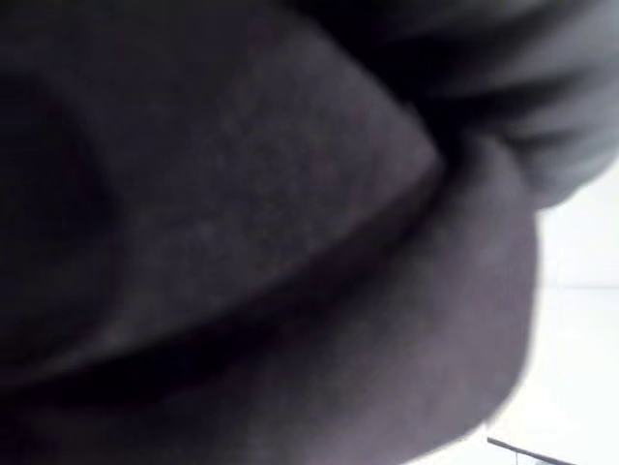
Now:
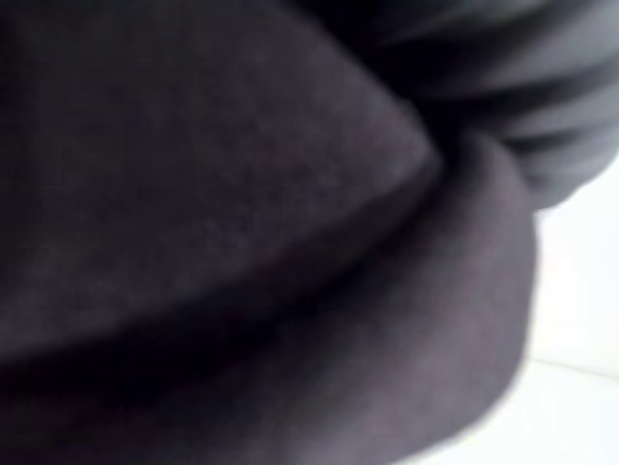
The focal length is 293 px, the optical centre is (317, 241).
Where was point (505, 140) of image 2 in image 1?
on the gripper
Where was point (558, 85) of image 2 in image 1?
on the gripper
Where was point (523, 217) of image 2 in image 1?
on the gripper
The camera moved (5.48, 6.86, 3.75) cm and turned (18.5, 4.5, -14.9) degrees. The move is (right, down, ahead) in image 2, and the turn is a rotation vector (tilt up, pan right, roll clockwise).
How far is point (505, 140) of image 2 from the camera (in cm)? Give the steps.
Same point in image 1: it moves with the camera, so can't triangulate
Depth: about 5.6 cm
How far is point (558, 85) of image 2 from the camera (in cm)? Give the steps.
Same point in image 1: it moves with the camera, so can't triangulate
Depth: about 4.6 cm
